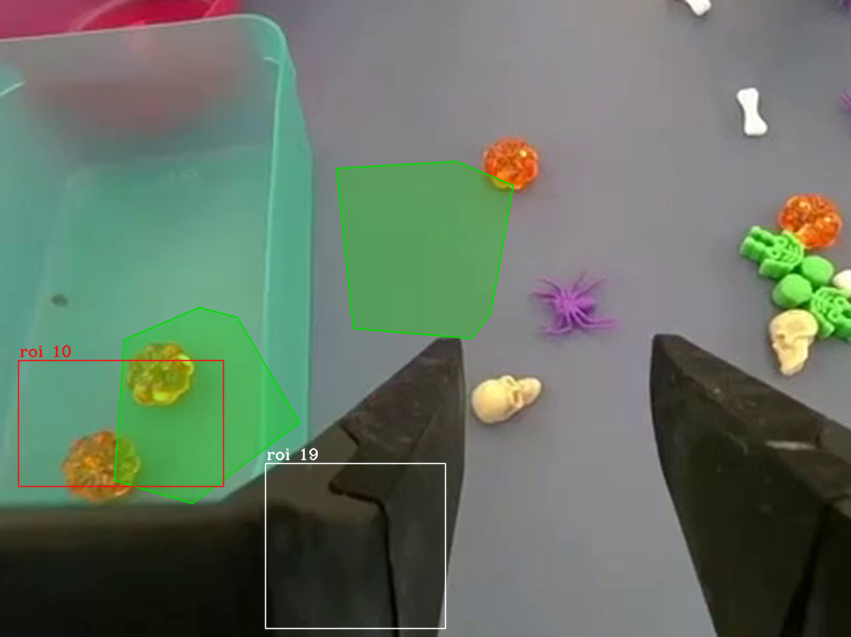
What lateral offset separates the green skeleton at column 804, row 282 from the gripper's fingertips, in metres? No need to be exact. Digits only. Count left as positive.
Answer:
-0.11
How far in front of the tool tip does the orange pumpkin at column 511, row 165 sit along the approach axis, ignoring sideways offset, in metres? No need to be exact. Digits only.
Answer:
0.19
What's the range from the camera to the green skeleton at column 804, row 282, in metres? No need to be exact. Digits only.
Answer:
0.25
